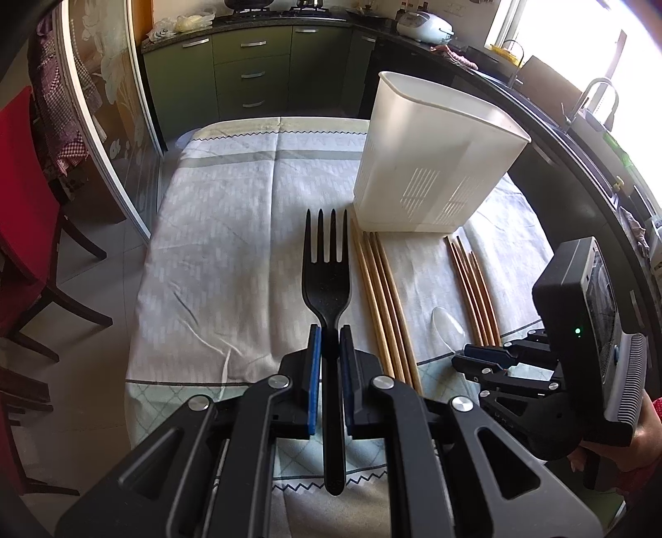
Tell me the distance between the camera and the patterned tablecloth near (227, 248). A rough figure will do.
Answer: 24 cm
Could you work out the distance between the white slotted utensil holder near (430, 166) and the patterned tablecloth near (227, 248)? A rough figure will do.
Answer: 20 cm
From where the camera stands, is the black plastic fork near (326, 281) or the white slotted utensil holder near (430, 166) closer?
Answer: the black plastic fork
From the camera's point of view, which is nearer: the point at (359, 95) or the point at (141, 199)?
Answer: the point at (141, 199)
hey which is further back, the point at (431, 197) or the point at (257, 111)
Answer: the point at (257, 111)
